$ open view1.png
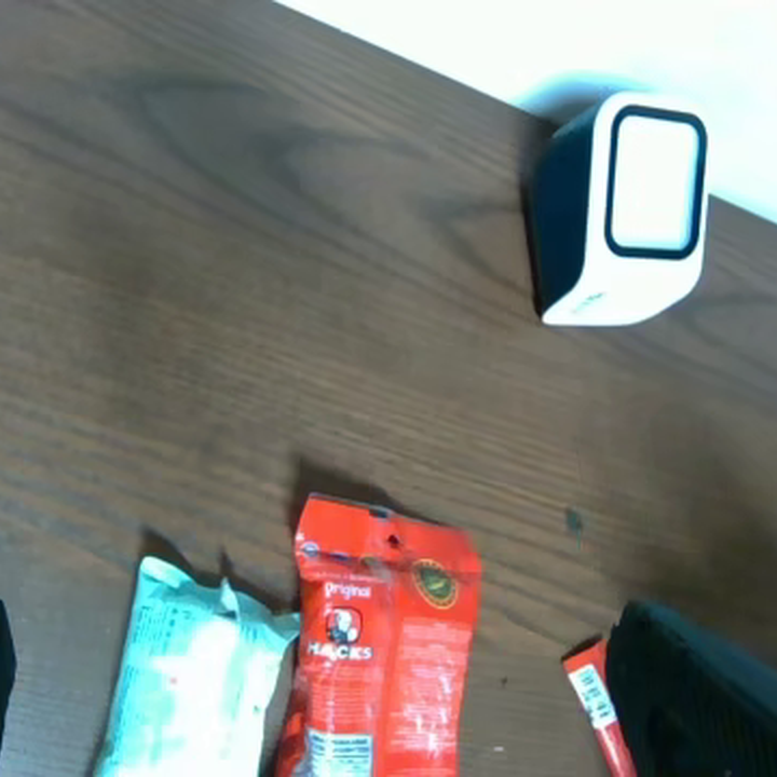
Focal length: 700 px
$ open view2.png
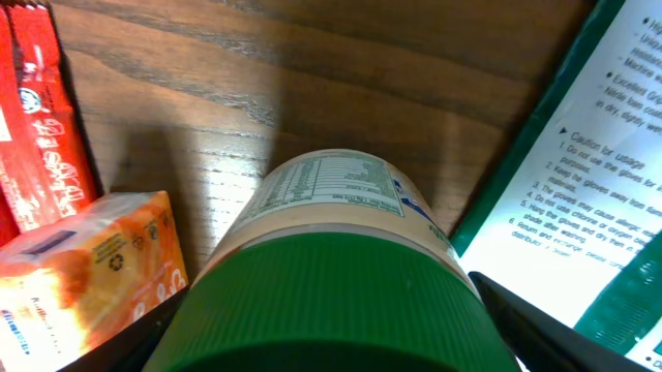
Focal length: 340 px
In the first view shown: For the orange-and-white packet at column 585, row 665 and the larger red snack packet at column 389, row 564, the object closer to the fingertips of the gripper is the larger red snack packet.
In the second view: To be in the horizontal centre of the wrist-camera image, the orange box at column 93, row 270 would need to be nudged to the right.
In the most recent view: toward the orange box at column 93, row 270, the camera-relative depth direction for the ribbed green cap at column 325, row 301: farther
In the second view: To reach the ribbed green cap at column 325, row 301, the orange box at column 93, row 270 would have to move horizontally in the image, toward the right.
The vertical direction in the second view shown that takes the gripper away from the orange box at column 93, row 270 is down.
